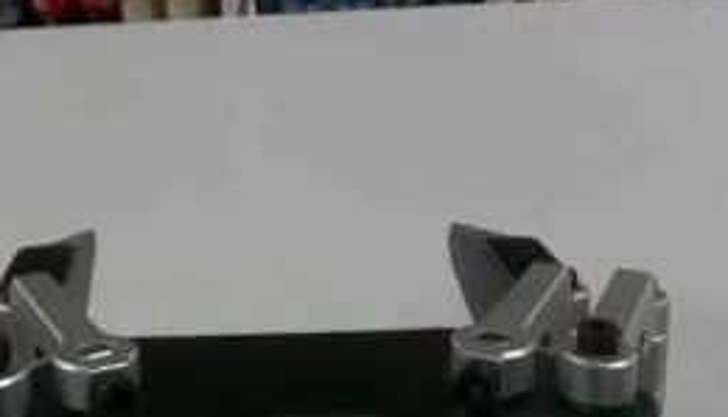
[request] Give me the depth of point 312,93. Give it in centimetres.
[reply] 49.0
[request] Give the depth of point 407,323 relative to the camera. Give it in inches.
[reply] 13.9
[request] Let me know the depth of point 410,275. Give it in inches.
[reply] 14.7
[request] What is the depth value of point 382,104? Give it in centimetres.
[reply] 48.0
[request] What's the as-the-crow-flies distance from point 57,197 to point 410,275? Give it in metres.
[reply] 0.170
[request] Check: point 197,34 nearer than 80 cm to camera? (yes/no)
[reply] yes
